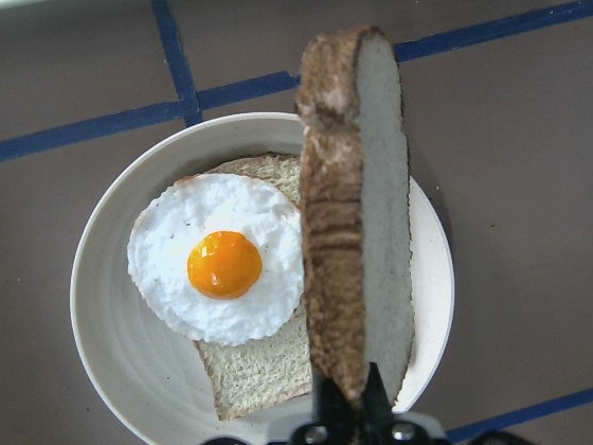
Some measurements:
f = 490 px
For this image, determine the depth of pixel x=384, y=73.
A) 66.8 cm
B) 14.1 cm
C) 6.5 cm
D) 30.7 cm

B

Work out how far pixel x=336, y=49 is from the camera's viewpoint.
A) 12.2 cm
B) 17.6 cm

A

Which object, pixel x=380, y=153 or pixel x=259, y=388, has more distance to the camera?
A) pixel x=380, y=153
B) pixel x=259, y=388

B

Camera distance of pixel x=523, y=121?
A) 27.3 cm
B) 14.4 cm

A

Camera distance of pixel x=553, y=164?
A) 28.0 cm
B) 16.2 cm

A

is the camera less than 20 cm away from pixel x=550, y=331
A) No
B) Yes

A

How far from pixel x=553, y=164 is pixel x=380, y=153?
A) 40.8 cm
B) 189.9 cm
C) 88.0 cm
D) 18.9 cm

D

